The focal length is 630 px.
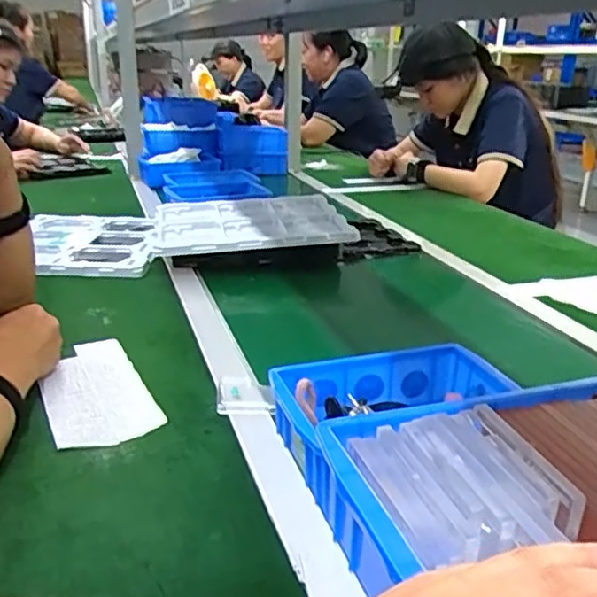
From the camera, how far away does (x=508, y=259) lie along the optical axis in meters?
1.073

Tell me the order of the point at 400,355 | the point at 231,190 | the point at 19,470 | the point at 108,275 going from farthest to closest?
the point at 231,190 → the point at 108,275 → the point at 400,355 → the point at 19,470

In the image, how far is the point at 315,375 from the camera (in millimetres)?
589

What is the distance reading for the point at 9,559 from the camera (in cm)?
43.9

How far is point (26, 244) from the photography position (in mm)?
720

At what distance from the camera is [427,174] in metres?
1.734

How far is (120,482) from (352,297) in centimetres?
60.7

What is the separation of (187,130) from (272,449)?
1570 mm

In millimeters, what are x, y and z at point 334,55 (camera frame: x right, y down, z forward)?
(151, -1026, 2679)

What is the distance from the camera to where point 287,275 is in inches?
42.44

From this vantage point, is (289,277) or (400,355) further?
(289,277)

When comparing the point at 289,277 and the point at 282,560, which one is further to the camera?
the point at 289,277

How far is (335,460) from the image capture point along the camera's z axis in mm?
407

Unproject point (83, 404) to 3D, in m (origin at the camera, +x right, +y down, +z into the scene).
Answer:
(-0.215, 0.106, 0.636)

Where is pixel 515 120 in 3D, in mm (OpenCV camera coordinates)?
(545, -447, 1590)

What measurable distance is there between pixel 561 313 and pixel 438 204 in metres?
0.779

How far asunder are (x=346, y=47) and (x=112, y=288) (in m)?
1.958

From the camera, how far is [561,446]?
44.6 cm

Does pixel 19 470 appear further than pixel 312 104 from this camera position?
No

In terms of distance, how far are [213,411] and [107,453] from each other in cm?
11.0

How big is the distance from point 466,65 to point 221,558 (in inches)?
61.25

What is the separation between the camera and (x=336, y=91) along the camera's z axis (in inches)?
108.52

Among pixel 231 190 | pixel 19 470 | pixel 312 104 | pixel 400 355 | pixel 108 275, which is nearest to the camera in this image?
pixel 19 470
